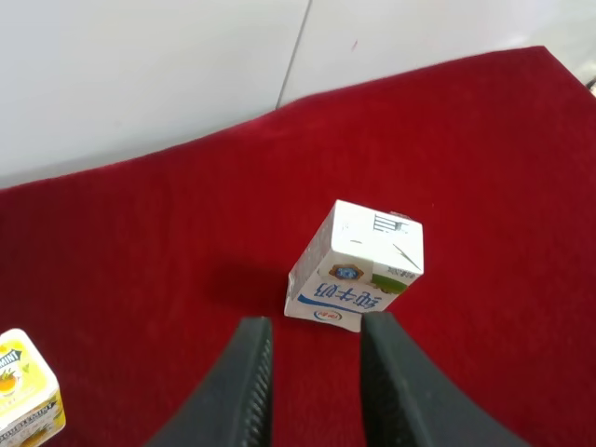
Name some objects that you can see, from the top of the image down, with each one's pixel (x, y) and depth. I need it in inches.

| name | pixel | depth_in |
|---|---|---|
| white milk carton | [359, 259] | 14.1 |
| yellow drink carton | [32, 412] | 11.5 |

